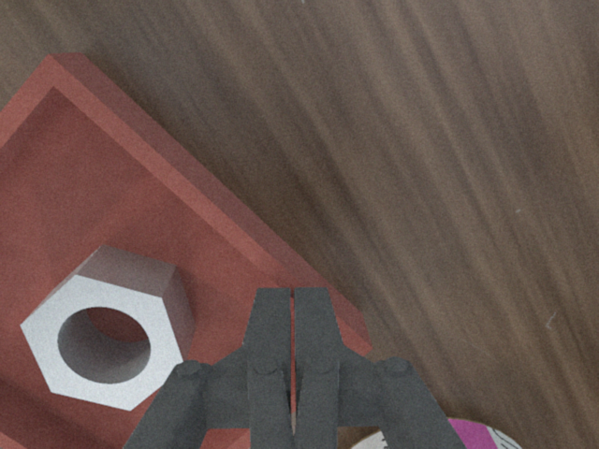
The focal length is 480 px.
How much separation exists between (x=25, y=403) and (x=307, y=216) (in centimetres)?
11.1

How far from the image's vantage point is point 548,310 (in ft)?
0.525

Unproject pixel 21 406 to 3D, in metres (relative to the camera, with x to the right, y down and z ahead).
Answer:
(-0.090, 0.059, 0.157)

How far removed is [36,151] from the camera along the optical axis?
0.132m

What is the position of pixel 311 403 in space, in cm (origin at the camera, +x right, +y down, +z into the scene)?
(0.2, 3.2, 8.7)

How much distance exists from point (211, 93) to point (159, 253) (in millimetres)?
49

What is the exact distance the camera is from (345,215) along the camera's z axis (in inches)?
5.73

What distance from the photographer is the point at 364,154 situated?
0.139m

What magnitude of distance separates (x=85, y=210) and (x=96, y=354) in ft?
0.142

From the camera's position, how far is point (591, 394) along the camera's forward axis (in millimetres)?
173

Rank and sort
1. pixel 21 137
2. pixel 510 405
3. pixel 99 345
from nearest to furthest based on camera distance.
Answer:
pixel 21 137 → pixel 99 345 → pixel 510 405

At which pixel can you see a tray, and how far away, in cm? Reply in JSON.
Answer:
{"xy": [132, 211], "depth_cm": 14.0}

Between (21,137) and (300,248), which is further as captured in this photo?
(300,248)

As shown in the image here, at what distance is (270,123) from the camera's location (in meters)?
0.135

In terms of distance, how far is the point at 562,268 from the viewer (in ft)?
0.508

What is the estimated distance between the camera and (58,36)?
0.125m

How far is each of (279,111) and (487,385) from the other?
0.390 ft

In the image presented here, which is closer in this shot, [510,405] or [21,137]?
[21,137]

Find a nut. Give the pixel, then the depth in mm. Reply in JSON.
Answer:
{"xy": [102, 356], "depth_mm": 145}
